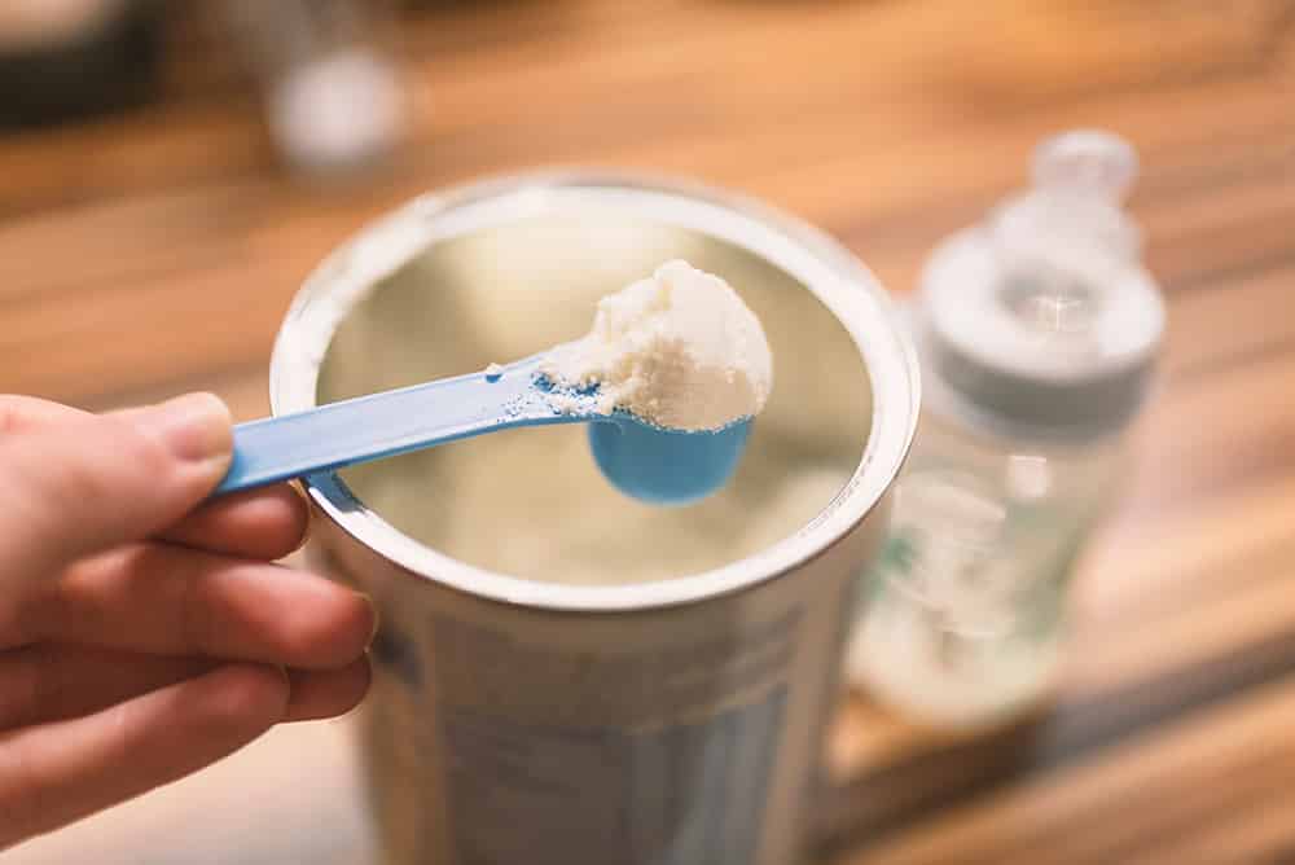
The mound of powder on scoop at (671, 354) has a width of 4.1 centimeters.
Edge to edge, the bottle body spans 5.0 centimeters.
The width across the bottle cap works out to 5.7 centimeters.
